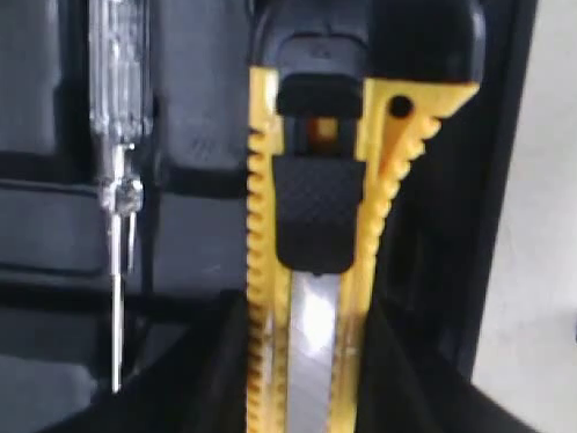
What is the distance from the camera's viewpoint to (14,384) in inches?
5.54

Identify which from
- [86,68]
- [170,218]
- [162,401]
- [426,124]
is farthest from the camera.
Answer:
[170,218]

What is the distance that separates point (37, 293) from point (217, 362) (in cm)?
8.1

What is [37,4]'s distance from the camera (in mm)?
115

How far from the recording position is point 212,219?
14.1 centimetres

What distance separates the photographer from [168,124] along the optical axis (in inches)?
4.78

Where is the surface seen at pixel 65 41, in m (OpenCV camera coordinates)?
(-0.046, -0.036, 0.117)

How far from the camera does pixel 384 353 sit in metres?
0.098

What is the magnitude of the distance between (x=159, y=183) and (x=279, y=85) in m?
0.048

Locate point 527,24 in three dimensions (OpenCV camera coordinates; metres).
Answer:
(0.046, -0.037, 0.108)

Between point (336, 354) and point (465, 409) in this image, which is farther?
point (336, 354)

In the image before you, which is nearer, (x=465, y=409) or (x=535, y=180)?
(x=465, y=409)

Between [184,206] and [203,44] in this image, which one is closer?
[203,44]

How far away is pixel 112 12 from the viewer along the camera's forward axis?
116 millimetres

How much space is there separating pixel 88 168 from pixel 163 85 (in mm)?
28

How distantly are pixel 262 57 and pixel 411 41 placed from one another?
0.025 metres

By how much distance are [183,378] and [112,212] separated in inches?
2.32

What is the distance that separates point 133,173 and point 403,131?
63 mm

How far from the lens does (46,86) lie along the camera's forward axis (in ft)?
0.392

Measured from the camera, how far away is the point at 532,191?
140 millimetres

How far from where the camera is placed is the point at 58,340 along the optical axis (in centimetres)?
14.0

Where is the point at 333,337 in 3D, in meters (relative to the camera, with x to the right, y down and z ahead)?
(0.009, 0.024, 0.113)

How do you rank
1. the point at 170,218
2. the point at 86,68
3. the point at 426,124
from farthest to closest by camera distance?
the point at 170,218 → the point at 86,68 → the point at 426,124
